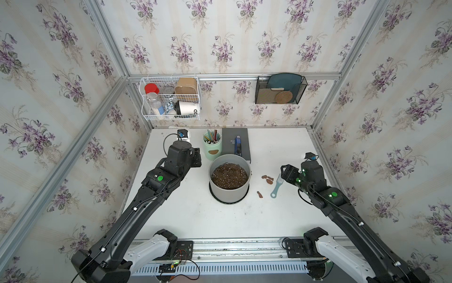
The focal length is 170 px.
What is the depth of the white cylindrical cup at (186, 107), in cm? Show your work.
Edge pixels: (174, 107), (199, 107)
Real size ≈ 13.7 cm
Size in pixels = 199 − 174 = 25 px
Depth = focal length × real size ÷ size in pixels = 170 × 13.7 ÷ 25 = 93.2 cm
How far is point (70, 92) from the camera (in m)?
0.636
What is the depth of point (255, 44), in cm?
87.3
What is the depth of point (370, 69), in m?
0.800
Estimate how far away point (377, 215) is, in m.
0.778
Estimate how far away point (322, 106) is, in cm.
113.5
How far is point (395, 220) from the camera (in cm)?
70.6
